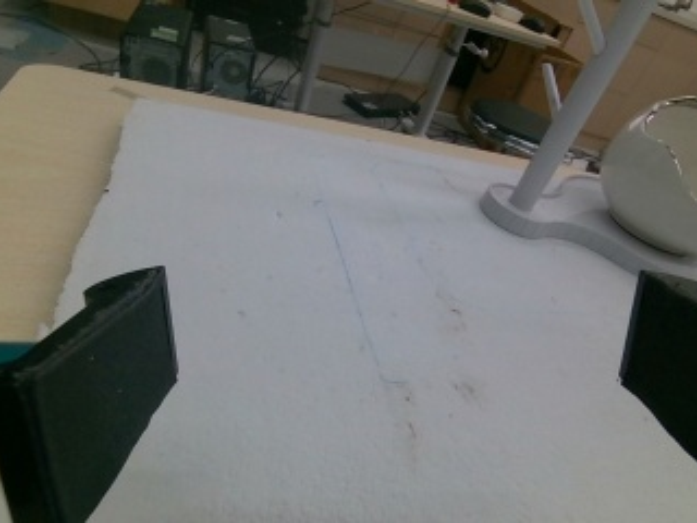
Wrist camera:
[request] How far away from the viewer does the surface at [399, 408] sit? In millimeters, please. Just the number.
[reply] 208
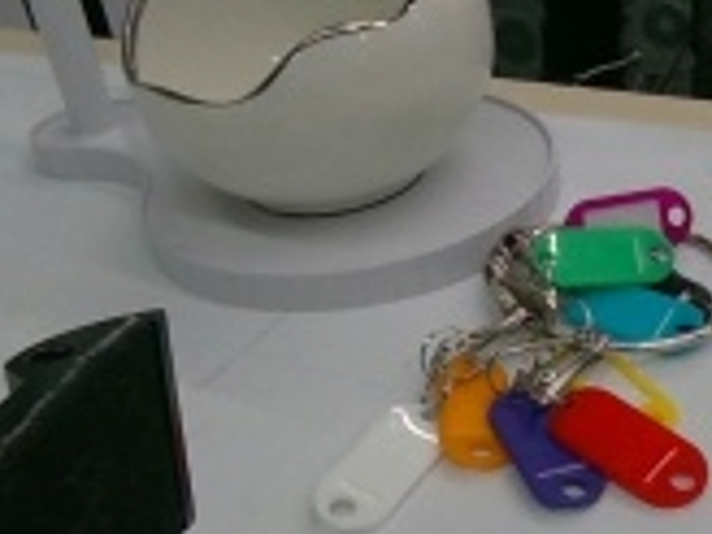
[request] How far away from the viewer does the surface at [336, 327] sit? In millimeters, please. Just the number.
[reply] 322
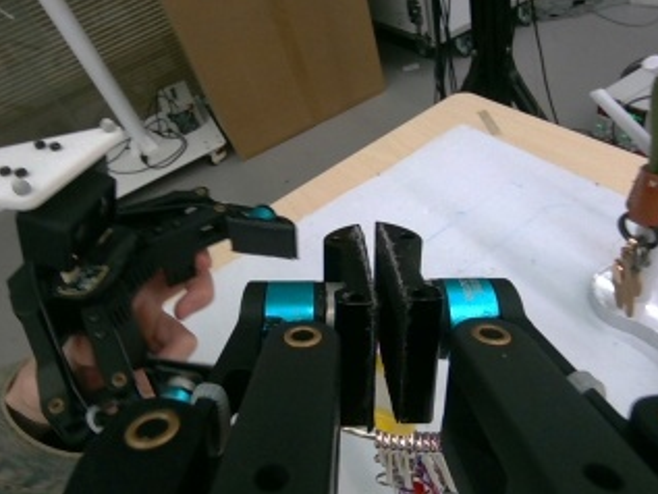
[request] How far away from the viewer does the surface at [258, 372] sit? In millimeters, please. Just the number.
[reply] 62
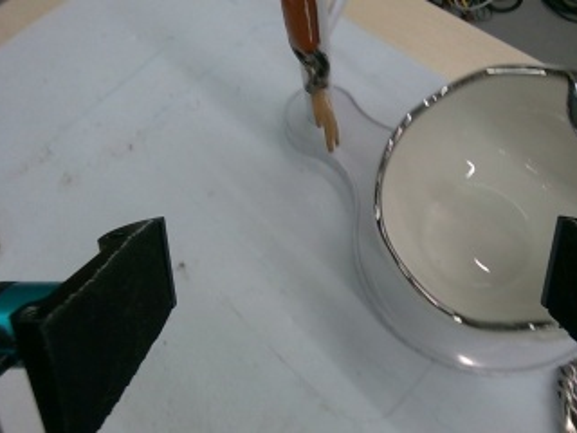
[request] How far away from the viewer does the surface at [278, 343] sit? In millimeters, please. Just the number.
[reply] 252
